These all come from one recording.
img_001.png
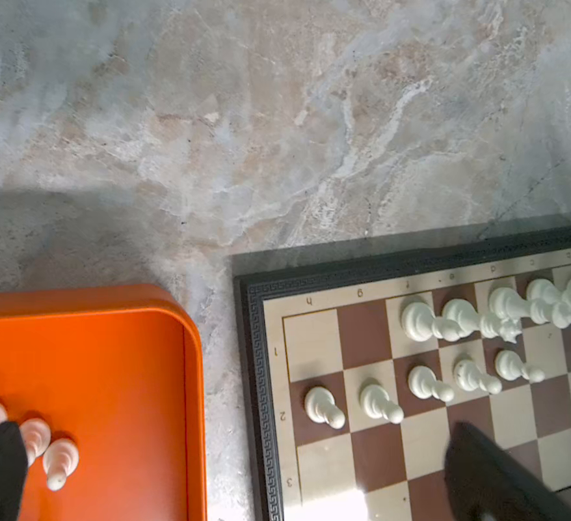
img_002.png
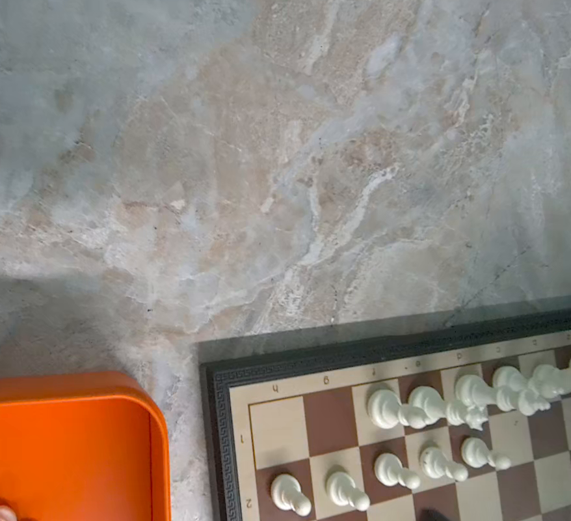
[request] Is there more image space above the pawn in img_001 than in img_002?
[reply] no
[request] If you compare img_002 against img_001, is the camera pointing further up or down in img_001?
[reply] down
